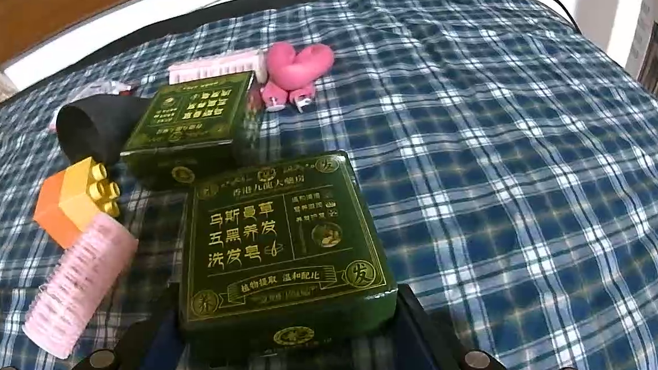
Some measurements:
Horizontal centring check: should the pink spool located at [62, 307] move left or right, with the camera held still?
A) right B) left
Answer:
A
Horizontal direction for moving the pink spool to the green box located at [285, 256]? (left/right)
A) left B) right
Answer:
B
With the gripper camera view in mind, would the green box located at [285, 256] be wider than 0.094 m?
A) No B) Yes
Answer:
A
